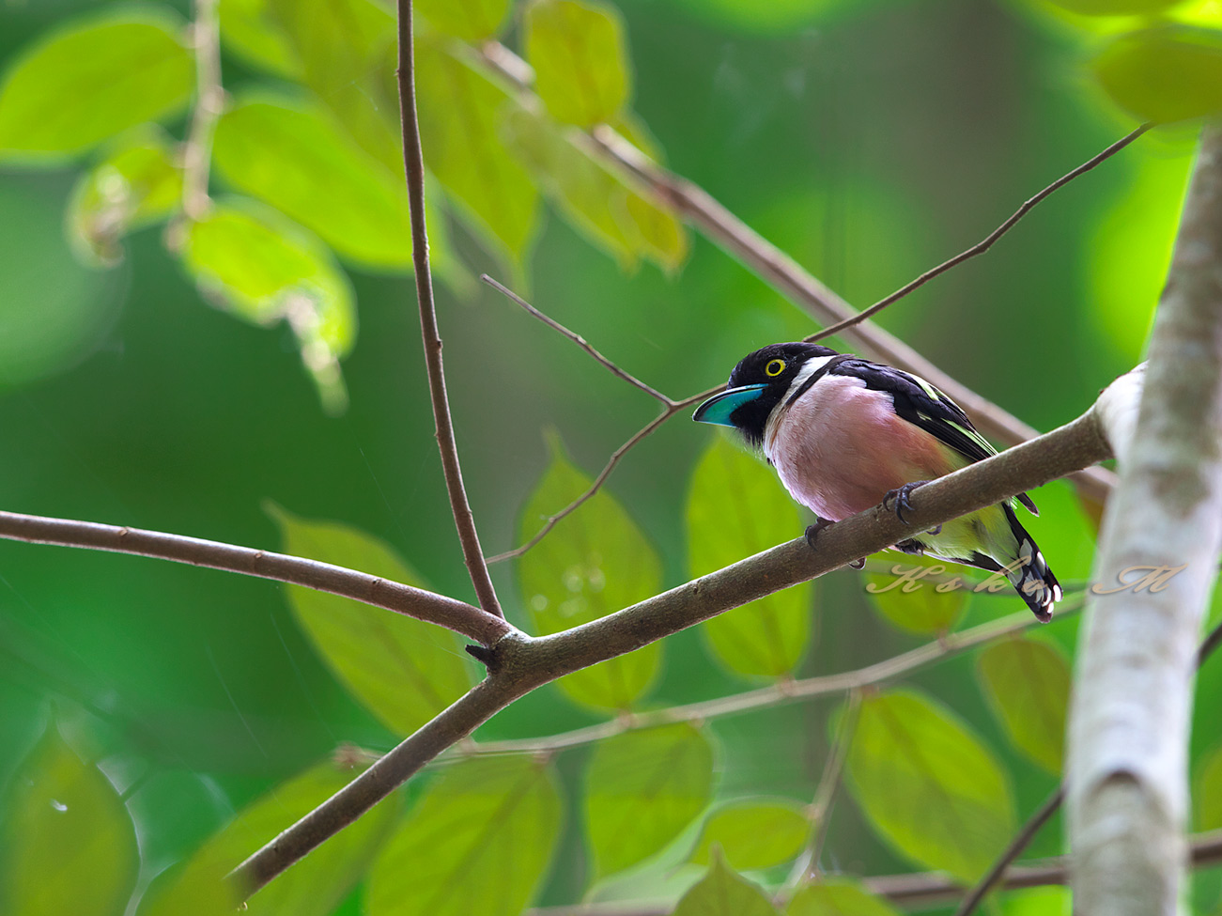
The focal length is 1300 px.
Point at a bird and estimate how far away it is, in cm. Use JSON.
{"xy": [873, 453], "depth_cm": 46.4}
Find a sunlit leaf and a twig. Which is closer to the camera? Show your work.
Sunlit leaf: at (589, 578), depth ≈ 43.2 cm
Twig: at (986, 241), depth ≈ 36.7 cm
Depths: 36.7 < 43.2
Closer: twig
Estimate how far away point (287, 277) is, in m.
0.545
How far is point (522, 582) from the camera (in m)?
0.430
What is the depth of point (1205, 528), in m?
0.233
